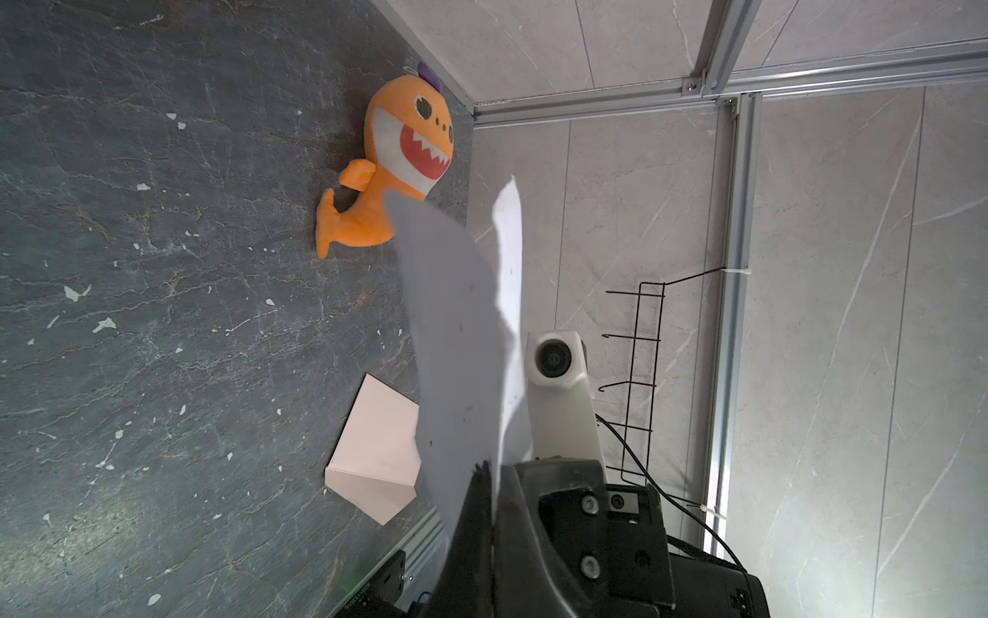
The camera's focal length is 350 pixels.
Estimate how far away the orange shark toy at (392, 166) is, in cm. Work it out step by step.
True size ~ 21.8 cm
Edges: (352, 246), (437, 78)
Size in pixels = sqrt((437 - 352)**2 + (246 - 78)**2) = 188 px
Depth = focal length * true size / size in pixels = 350 * 21.8 / 188 = 40.6 cm
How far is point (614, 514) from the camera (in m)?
0.16
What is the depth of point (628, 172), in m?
0.65
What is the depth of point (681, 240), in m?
0.61
